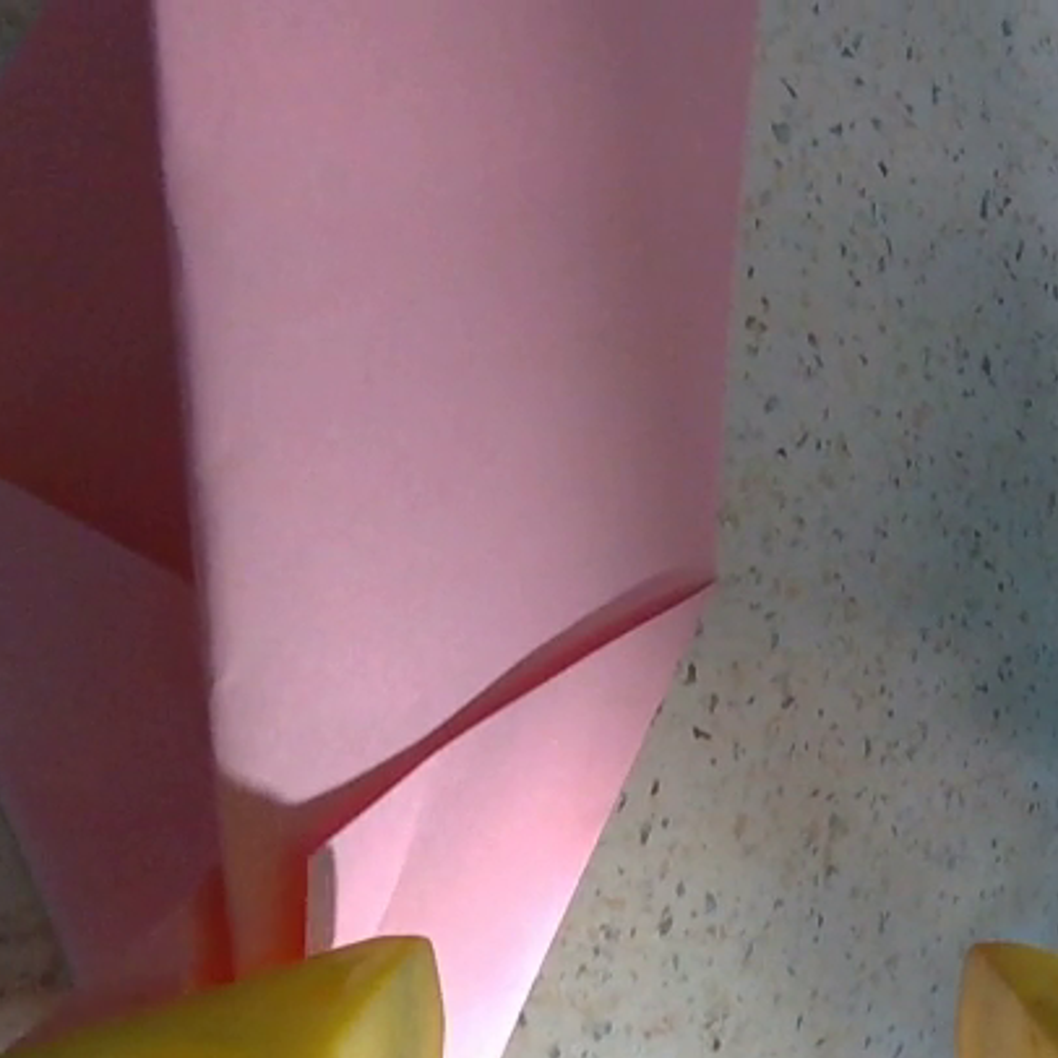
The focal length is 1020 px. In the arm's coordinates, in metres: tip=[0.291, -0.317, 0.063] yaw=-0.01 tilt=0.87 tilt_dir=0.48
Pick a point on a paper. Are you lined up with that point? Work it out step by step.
Paper: pixel (293, 345)
Spot straight below the gripper: (412, 867)
Error right in the picture: about -0.026 m
Error up in the picture: about 0.058 m
Picture right, in the arm's axes = (cos(yaw), sin(yaw)) = (cos(-0.01), sin(-0.01)) = (1.000, -0.010)
Picture up, in the arm's axes = (-sin(yaw), cos(yaw)) = (0.010, 1.000)
Move = error right * picture right + error up * picture up = -0.026 * (1.000, -0.010) + 0.058 * (0.010, 1.000) = (-0.025, 0.058) m
Target = tip + move = (0.291, -0.317) + (-0.025, 0.058) = (0.266, -0.259) m
Distance to move = sqrt((-0.025)^2 + 0.058^2) = 0.063 m
Lined up (within 0.02 m)? 0.063 >= 0.02, so no
